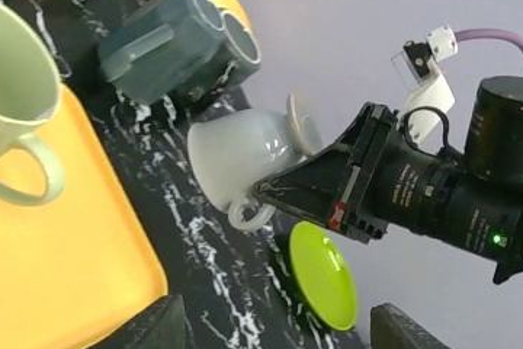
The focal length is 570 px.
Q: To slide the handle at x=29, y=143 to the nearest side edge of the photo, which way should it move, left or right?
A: Left.
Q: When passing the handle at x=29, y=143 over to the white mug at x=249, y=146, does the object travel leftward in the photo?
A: No.
